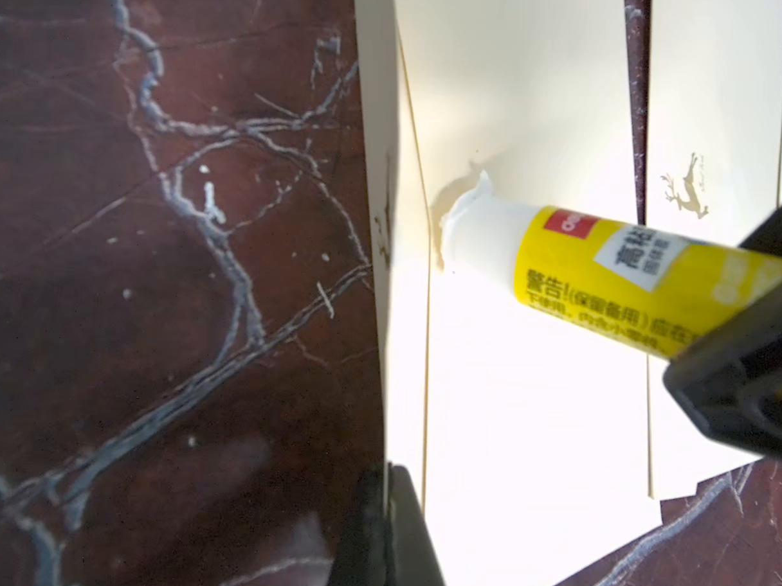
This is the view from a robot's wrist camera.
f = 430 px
Should the hand be moved left or right to match up with the gold deer motif?
A: left B: right
B
on the wrist cam picture how far up or down is the gold deer motif from where the fingers aim
A: up by 0.020 meters B: down by 0.020 meters
A
How far away along the pointing direction is the gold deer motif from the gripper fingertips?
A: 0.102 meters B: 0.194 meters C: 0.054 meters
A
